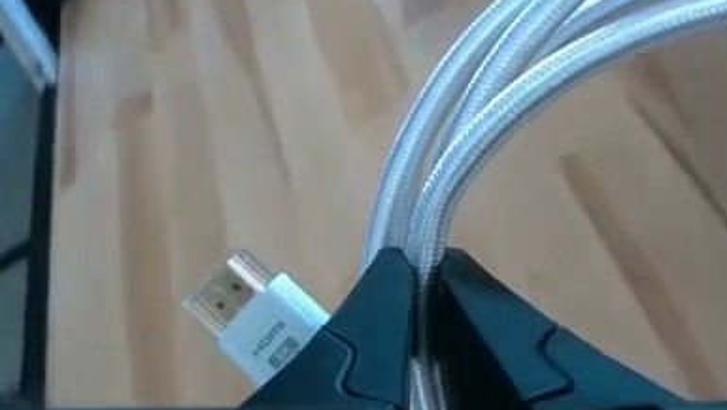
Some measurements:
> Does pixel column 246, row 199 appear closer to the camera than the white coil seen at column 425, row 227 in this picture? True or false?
False.
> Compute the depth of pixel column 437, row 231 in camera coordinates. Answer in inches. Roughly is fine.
Somewhere near 4 in.
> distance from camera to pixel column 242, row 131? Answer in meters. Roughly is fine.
Around 0.39 m.
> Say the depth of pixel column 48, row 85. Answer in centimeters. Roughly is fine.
I'd estimate 53 cm.
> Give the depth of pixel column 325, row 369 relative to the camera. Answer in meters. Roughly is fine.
About 0.07 m from the camera.
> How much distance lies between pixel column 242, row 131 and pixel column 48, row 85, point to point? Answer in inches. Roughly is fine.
roughly 10 in
